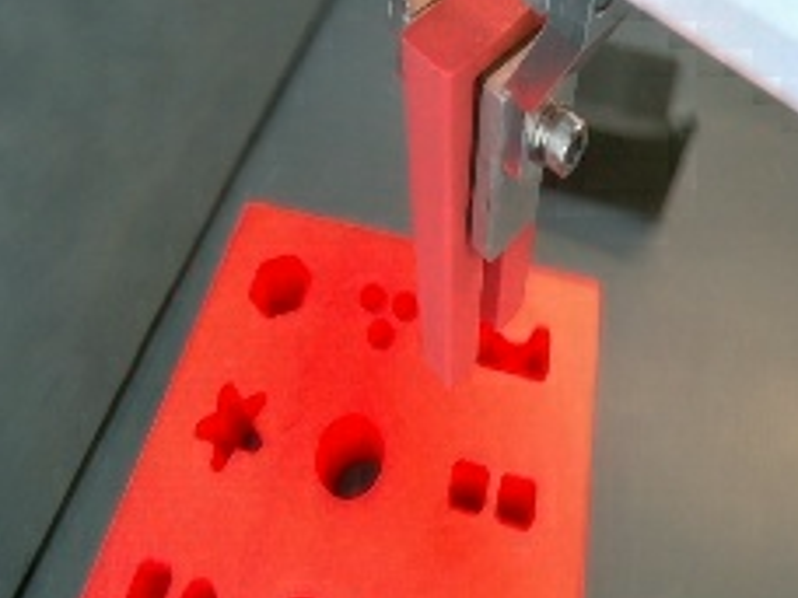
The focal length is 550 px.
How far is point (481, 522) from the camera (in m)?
0.271
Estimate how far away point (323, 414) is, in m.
0.296
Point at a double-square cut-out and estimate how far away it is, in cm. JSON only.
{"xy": [491, 494], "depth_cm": 27.7}
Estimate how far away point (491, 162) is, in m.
0.124
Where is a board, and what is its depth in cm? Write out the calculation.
Pixel: (208, 557)
Opposite edges: (134, 472), (585, 498)
Size in pixels = sqrt((585 - 134)^2 + (498 - 472)^2) = 452 px
Actual size: about 23.2 cm
Distance from the camera = focal length * actual size / size in pixels = 550 * 23.2 / 452 = 28.2 cm
